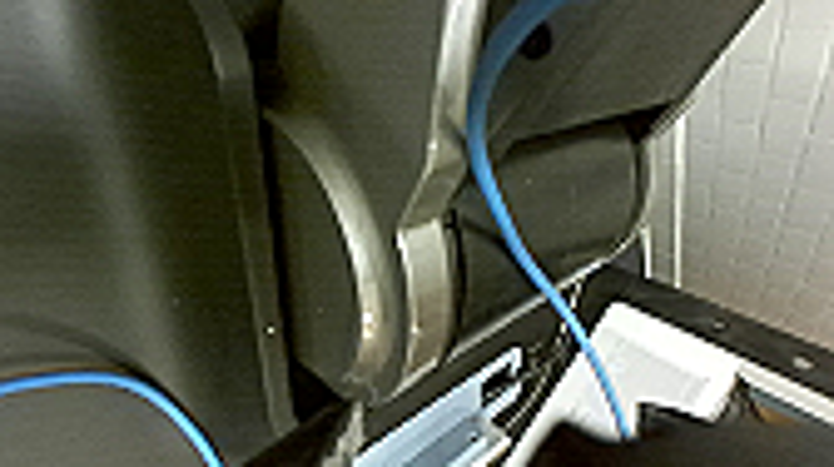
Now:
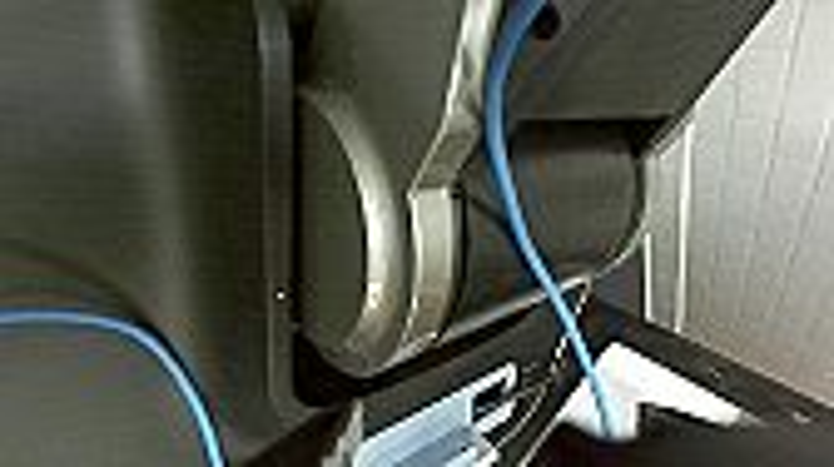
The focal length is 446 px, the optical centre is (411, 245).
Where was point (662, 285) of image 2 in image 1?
[661, 236]
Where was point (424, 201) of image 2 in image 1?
[414, 239]
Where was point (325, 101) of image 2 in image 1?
[295, 127]
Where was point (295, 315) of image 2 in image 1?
[289, 346]
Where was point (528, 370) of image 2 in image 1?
[533, 350]
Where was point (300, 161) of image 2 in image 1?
[276, 189]
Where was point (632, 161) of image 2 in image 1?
[633, 147]
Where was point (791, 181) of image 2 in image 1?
[788, 123]
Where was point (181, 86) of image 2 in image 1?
[135, 119]
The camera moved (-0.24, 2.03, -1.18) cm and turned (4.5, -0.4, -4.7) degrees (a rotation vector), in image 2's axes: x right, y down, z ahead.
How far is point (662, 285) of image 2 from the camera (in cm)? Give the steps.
Match in image 1: (661, 236)
Lens distortion: small
With the camera's turn undone = (661, 236) rotated by (-4.5, 0.4, 4.7) degrees = (664, 292)
Parallax in y = 292 - 285 = 7 px, too small to triangulate
Estimated depth ≈ 143.7 cm
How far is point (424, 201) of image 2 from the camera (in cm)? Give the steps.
Match in image 1: (414, 239)
Lens distortion: small
With the camera's turn undone = (414, 239) rotated by (-4.5, 0.4, 4.7) degrees = (416, 274)
Parallax in y = 274 - 201 = 73 px
Pixels from centre = 274 - 245 = 29 px
Depth = (focal length * move down - pixels from centre * move ahead) / parallax = (446 * 2.03 - 29 * (-1.18)) / 73 = (905.38 - (-34.22)) / 73 = 939.6 / 73 = 12.9 cm
